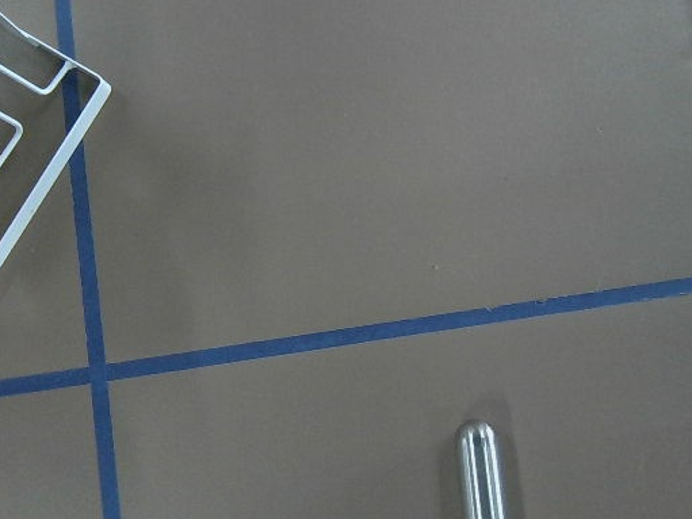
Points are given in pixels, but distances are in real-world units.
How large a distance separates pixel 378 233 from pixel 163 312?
137 mm

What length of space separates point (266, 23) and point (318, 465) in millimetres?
271

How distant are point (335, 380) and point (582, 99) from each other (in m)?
0.231

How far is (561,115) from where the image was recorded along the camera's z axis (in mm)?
387

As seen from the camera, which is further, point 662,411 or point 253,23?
point 253,23

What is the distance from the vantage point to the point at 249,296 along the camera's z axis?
0.380 metres

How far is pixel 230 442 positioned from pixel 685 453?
26.8cm

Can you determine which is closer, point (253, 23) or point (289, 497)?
point (289, 497)

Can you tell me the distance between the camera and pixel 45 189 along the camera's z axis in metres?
0.385

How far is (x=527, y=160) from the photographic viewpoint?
0.385 metres

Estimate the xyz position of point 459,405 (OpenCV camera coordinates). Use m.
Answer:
(0.067, 0.086, 0.373)

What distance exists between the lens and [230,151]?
0.388m

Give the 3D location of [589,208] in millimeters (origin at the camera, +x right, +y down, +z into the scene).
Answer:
(150, -32, 382)

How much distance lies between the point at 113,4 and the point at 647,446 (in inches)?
16.69

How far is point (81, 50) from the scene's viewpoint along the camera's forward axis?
395mm

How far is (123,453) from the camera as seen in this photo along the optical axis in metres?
0.373

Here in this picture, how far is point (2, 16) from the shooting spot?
37.9 cm

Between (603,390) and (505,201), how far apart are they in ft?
0.416

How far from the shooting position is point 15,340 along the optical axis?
0.380 m

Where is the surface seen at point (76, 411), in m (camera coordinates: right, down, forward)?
(-0.157, 0.089, 0.376)
